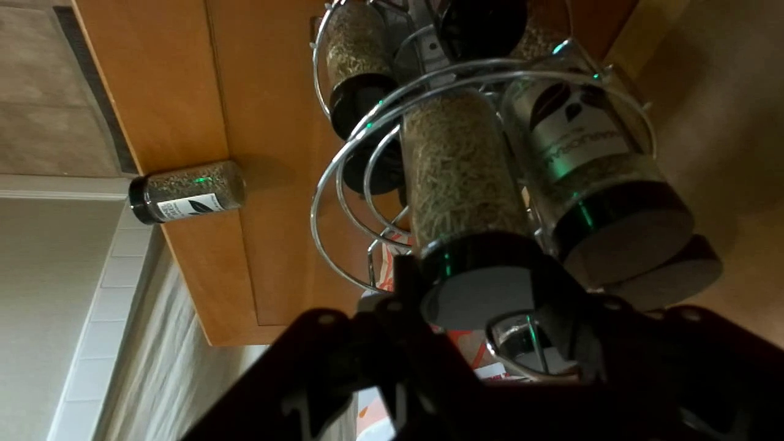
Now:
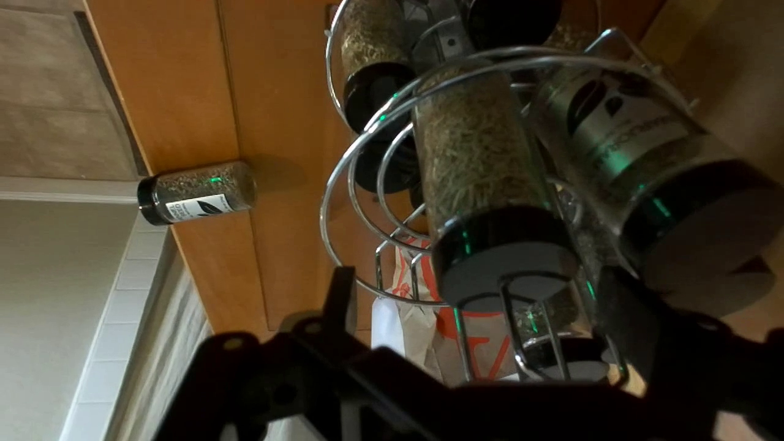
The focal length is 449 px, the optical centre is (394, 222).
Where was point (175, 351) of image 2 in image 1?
[163, 348]
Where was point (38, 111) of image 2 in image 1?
[17, 107]
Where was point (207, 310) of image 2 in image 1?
[197, 306]
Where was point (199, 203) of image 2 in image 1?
[191, 202]
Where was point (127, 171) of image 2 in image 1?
[111, 167]
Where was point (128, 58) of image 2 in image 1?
[118, 60]
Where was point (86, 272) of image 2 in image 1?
[70, 271]
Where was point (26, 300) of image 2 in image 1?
[9, 299]
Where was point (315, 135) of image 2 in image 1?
[303, 134]
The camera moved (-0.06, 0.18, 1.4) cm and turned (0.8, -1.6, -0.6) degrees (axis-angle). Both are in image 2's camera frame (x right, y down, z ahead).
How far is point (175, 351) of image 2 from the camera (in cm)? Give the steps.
Same point in image 1: (163, 348)
Lens distortion: small
Without the rotation = (163, 348) rotated by (-0.8, 1.6, 0.6) degrees = (176, 351)
Disparity in x = 176 − 175 = 1 px, too small to triangulate
Estimated depth ≈ 117.9 cm
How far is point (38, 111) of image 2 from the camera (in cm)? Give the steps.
Same point in image 1: (17, 107)
Lens distortion: small
Without the rotation = (17, 107) rotated by (-0.8, 1.6, 0.6) degrees = (40, 112)
Disparity in x = 40 − 38 = 2 px, too small to triangulate
Estimated depth ≈ 142.3 cm
